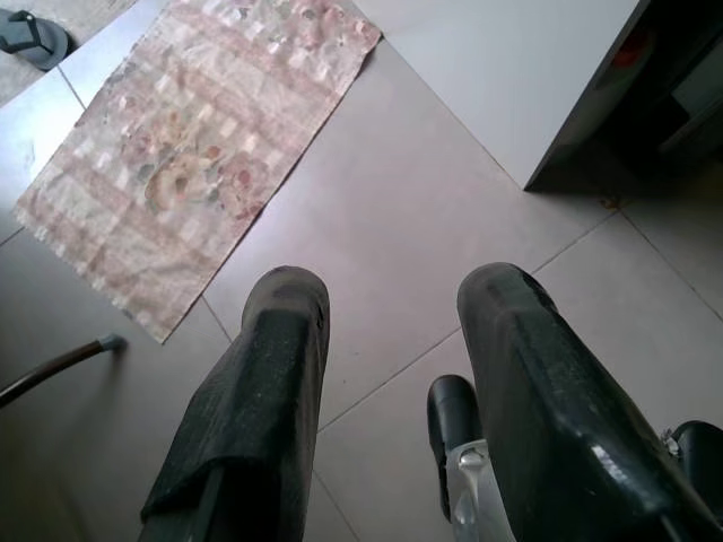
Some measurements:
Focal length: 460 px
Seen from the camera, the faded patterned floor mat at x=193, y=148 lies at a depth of 76.5 cm.
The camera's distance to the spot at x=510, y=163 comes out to 65.0 cm.
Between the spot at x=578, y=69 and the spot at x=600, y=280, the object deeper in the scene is the spot at x=600, y=280.
